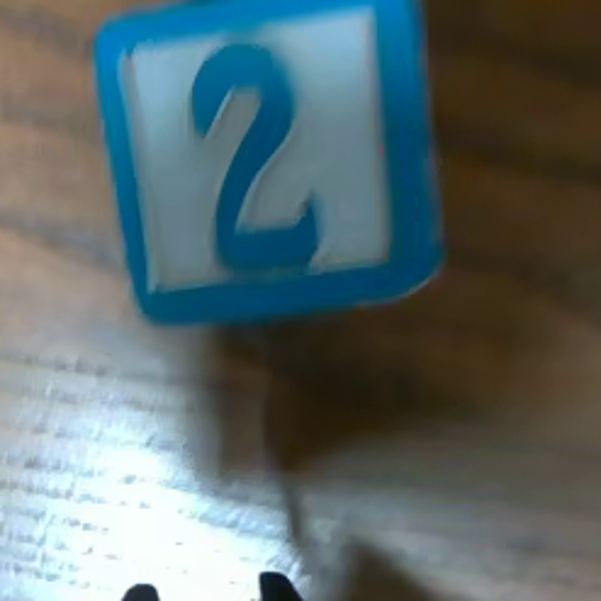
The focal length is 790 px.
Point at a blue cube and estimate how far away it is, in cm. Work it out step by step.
Position in the image: (261, 79)
Edges: (113, 169), (430, 121)
Size in pixels = sqrt((430 - 113)^2 + (169 - 121)^2) = 321 px
Actual size: about 2.9 cm
Distance = focal length * actual size / size in pixels = 790 * 2.9 / 321 = 7.1 cm
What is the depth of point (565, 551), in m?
0.109
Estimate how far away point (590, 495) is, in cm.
10.6
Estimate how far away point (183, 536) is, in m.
0.118
